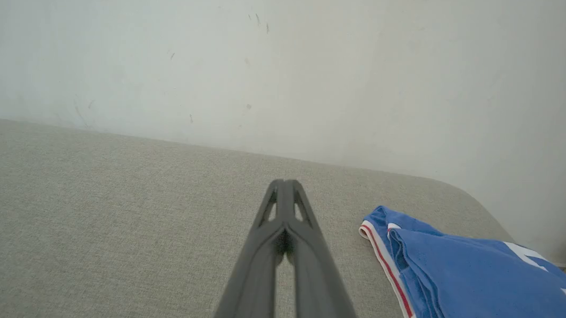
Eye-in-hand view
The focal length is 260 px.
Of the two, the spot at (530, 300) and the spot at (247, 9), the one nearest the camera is the spot at (530, 300).
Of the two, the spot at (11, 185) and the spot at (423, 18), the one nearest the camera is the spot at (11, 185).
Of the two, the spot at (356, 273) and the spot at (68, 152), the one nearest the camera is the spot at (356, 273).
